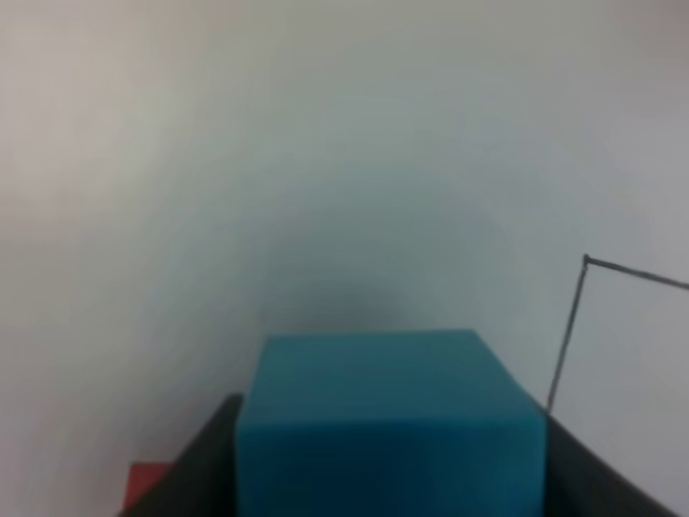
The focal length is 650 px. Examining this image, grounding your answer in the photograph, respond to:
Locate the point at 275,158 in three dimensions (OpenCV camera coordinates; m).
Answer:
(-0.027, -0.038, 0.250)

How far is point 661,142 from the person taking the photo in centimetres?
29.9

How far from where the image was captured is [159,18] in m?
0.232

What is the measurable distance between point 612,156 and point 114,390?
0.746 ft

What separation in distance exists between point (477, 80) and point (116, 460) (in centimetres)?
22.0

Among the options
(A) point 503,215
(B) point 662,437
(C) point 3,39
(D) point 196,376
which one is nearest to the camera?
(B) point 662,437

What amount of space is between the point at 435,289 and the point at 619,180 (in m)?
0.098

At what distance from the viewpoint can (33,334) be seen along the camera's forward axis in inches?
9.09

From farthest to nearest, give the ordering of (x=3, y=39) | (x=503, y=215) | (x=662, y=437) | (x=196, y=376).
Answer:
(x=503, y=215)
(x=196, y=376)
(x=3, y=39)
(x=662, y=437)

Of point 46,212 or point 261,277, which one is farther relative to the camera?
point 261,277

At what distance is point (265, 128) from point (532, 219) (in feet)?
0.393

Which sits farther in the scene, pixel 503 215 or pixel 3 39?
pixel 503 215

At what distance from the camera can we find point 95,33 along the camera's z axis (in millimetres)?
227

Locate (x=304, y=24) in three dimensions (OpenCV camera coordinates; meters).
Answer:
(-0.016, -0.088, 0.248)

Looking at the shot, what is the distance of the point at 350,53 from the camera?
25.4 cm

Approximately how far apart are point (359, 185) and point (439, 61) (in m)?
0.060

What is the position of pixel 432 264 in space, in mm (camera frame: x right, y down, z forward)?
(35, 2, 272)

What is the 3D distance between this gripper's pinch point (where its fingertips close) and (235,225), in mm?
142

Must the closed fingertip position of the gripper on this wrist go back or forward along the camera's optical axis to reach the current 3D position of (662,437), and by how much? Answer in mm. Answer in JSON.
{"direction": "back", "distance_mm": 26}

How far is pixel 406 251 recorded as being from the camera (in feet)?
0.880

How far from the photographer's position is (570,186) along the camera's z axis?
286 millimetres

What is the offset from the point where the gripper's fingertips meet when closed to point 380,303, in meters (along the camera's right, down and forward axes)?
(0.011, -0.012, 0.147)

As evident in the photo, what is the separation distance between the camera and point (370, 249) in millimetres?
264

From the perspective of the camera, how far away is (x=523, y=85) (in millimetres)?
276

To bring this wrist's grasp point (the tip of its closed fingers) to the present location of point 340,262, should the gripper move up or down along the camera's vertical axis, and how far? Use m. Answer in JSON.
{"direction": "up", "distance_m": 0.029}

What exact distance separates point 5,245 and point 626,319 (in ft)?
0.836

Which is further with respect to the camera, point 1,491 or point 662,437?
point 1,491
